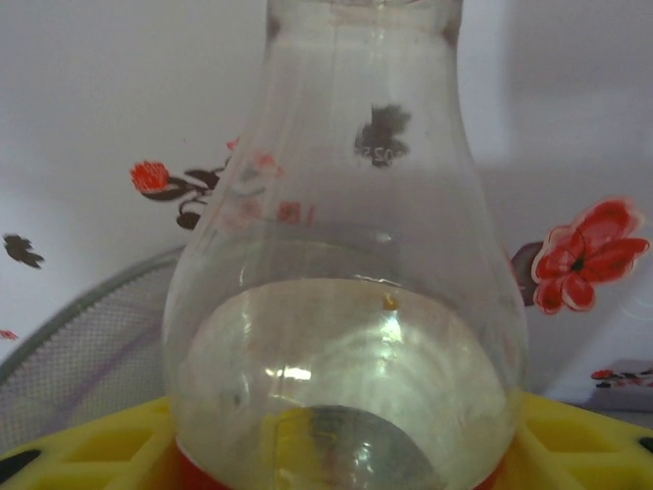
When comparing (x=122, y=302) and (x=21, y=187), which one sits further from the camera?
(x=21, y=187)

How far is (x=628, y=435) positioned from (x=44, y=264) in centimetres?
42.6

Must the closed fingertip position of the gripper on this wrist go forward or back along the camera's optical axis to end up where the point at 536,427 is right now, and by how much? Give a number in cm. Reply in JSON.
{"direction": "back", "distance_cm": 2.3}

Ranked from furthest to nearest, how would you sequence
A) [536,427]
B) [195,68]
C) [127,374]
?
[127,374] → [195,68] → [536,427]

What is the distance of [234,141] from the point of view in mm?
248

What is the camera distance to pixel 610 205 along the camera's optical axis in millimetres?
251

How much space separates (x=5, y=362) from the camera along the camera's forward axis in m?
0.195

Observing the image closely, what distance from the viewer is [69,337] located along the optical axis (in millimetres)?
211

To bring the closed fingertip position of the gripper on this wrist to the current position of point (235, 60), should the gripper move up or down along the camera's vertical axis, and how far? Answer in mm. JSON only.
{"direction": "up", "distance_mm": 136}

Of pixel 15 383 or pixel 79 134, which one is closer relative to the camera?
pixel 15 383

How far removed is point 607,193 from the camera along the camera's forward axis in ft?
0.803

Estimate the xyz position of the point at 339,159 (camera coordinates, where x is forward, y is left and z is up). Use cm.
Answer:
(16.7, -0.4, 3.6)

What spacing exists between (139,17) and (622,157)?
27.7 centimetres

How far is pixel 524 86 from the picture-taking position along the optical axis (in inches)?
8.08

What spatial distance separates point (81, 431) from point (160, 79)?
20.6cm

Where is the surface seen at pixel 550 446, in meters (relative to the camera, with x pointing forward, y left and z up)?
(0.072, -0.040, -0.037)

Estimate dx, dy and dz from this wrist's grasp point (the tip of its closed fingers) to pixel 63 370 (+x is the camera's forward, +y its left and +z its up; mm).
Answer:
(118, 144, -30)

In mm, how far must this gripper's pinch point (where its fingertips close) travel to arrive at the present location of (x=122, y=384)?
200

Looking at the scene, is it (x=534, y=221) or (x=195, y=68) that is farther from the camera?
(x=534, y=221)

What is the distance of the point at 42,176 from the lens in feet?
0.930

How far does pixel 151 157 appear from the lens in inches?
10.34

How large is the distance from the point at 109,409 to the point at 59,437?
0.674ft

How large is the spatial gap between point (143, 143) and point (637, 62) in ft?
0.915

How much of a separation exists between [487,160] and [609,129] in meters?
0.065

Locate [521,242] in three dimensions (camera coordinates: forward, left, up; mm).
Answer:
(280, -136, 2)

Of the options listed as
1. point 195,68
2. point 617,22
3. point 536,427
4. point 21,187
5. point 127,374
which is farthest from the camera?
point 21,187

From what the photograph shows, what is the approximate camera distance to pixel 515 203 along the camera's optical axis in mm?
257
